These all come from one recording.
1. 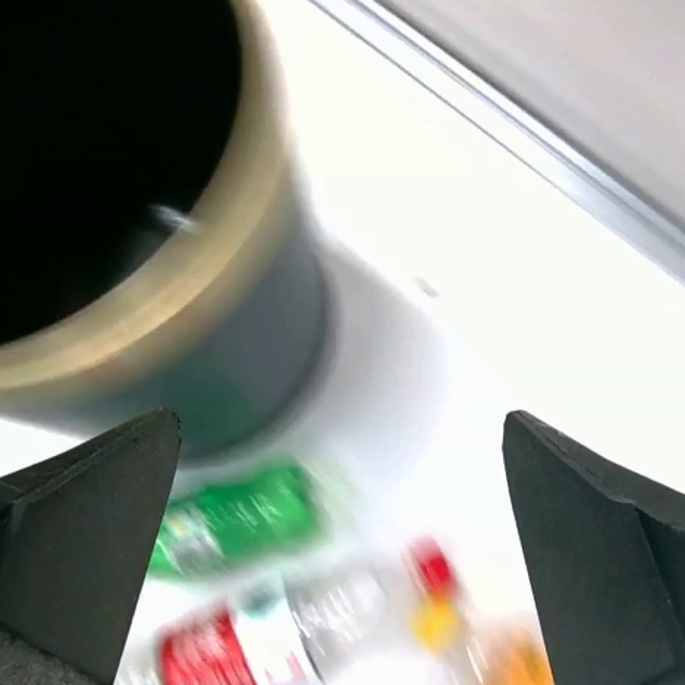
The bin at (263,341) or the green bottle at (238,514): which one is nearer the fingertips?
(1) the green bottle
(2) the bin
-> (2) the bin
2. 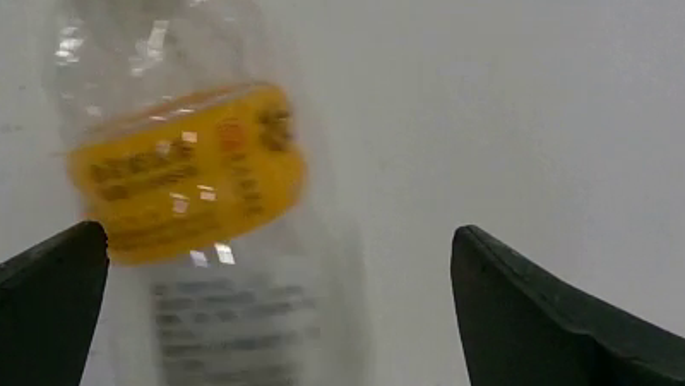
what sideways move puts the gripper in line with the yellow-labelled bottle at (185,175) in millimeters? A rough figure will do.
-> 18mm to the left
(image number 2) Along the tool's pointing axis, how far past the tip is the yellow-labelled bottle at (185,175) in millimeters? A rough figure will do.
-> 6mm
